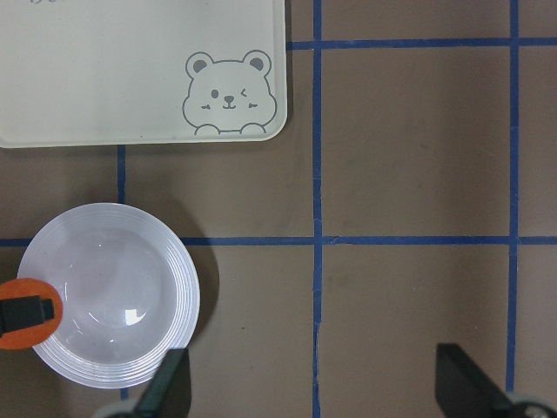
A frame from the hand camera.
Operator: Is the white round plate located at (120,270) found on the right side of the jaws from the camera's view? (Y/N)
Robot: N
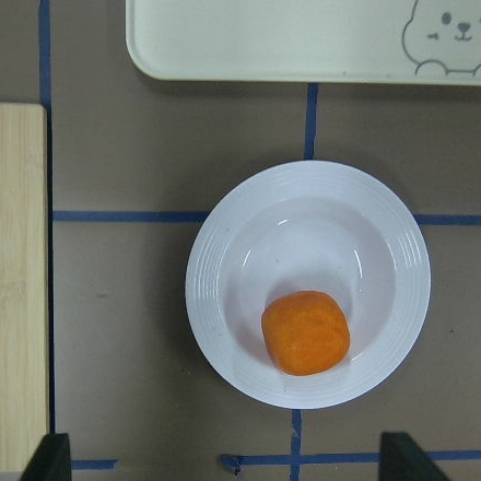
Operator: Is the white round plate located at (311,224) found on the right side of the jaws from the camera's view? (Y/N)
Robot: Y
